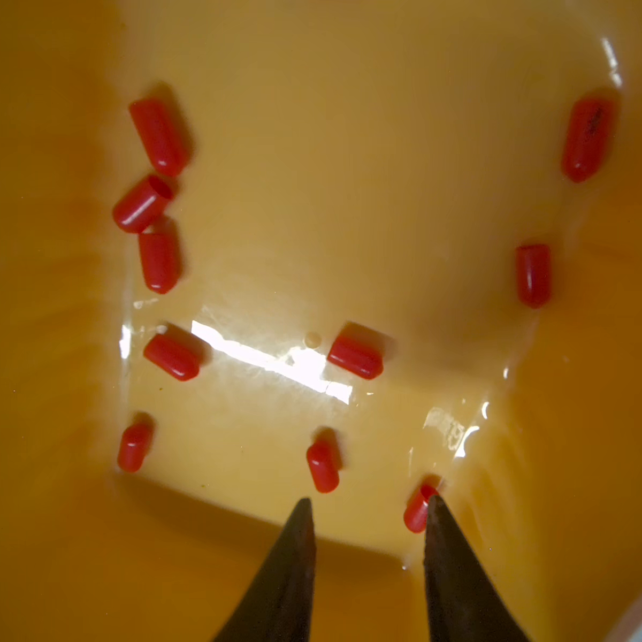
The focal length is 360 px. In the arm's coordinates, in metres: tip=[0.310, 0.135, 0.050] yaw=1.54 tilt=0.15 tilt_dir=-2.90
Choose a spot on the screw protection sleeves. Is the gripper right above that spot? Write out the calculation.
Screw protection sleeves: pixel (355, 359)
Where the gripper would land: (374, 423)
Offset right in the image ≈ -0.006 m
Offset up in the image ≈ 0.026 m
Image right, in the arm's axes = (cos(yaw), sin(yaw)) = (cos(1.54), sin(1.54)) = (0.031, 1.000)
Image up, in the arm's axes = (-sin(yaw), cos(yaw)) = (-1.000, 0.031)
Move = offset right × image right + offset up × image up = -0.006 × (0.031, 1.000) + 0.026 × (-1.000, 0.031) = (-0.026, -0.005) m
New position = tip + move = (0.310, 0.135) + (-0.026, -0.005) = (0.284, 0.130) m
Length of the move = √((-0.026)² + (-0.005)²) = 0.026 m
Lined up (within 0.02 m)? 0.026 ≥ 0.02, so no
